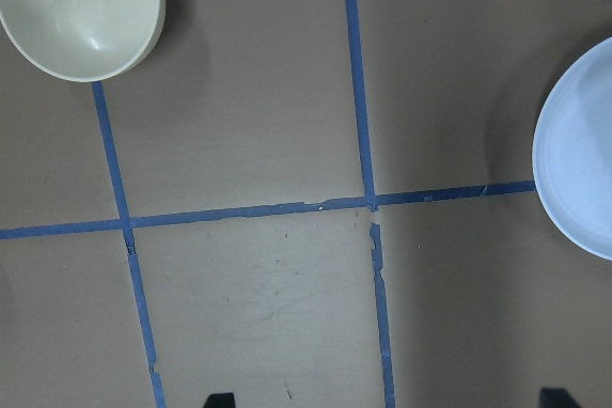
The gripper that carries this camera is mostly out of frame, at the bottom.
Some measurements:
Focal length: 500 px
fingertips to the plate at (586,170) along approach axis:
29.6 cm.
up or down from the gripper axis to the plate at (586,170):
Up.
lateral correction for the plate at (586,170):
Right.
